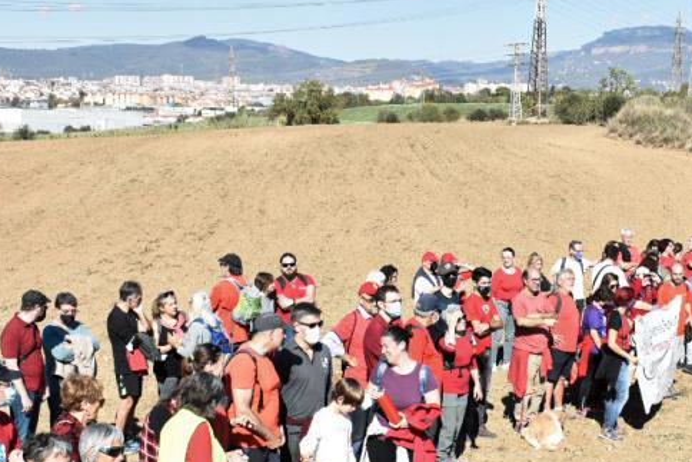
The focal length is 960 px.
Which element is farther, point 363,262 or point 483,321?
point 363,262

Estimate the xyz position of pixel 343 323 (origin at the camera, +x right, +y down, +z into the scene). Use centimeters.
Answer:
(1, 93, 964)

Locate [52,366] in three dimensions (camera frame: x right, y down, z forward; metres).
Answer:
(-2.84, 1.35, 9.96)

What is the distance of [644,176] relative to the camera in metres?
32.7

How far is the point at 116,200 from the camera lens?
104 ft

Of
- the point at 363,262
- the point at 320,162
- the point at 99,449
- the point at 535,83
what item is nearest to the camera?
the point at 99,449

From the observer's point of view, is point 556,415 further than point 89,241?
No

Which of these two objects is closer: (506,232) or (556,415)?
(556,415)

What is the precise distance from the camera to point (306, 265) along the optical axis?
22.7 meters

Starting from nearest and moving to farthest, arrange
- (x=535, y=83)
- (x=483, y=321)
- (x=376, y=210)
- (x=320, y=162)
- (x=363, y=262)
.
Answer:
(x=483, y=321), (x=363, y=262), (x=376, y=210), (x=320, y=162), (x=535, y=83)

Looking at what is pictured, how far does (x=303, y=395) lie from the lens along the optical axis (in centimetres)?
855

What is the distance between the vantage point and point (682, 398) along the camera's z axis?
12437 millimetres

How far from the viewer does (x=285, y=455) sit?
28.5 ft

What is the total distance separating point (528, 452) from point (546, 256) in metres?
13.3

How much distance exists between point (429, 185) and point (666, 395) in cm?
2038

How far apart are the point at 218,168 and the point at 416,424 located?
97.6 ft

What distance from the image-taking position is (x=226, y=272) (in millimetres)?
11242

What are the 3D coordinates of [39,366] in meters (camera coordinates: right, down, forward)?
(-2.87, 1.31, 9.66)

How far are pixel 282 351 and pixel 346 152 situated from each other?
30.5m

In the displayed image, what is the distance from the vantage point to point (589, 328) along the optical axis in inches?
432

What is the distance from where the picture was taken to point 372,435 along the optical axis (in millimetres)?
7972

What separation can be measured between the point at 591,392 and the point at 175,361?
508 centimetres

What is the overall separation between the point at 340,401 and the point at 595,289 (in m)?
4.69
